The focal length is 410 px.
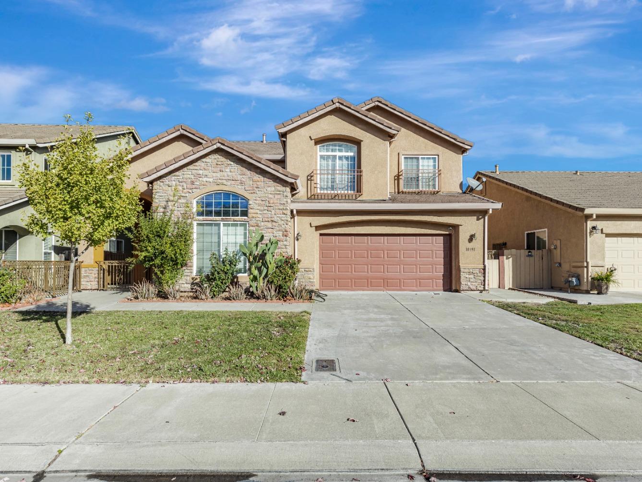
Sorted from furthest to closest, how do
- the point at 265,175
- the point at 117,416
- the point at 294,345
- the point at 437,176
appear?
1. the point at 437,176
2. the point at 265,175
3. the point at 294,345
4. the point at 117,416

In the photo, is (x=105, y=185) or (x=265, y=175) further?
(x=265, y=175)

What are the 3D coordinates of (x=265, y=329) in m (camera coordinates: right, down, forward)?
(-1.18, 1.88, 8.60)

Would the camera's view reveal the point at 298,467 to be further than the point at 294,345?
No

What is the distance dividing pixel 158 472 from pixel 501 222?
20904 mm

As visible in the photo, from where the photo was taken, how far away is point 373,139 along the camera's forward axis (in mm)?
16699

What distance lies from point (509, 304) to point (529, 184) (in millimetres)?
9128

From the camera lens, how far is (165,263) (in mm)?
13095

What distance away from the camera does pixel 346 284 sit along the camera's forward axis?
15.9 meters

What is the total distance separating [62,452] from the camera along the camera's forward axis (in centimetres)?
384

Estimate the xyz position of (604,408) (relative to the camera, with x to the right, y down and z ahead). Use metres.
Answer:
(3.35, 1.98, 4.79)

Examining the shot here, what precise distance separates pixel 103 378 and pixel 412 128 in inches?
616

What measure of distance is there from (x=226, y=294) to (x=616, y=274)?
14983mm

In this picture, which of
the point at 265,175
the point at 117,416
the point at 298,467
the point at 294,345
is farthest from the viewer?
the point at 265,175

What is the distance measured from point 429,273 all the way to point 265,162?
7649 millimetres

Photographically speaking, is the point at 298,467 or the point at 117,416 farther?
the point at 117,416

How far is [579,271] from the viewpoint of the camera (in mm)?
15896

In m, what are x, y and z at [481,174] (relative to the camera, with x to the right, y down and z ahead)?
(8.76, -3.65, 22.19)

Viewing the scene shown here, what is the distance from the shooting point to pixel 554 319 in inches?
394

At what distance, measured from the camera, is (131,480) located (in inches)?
137

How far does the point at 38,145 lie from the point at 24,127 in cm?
451

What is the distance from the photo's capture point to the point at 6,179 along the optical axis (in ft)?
57.4

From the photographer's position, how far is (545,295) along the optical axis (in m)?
14.6
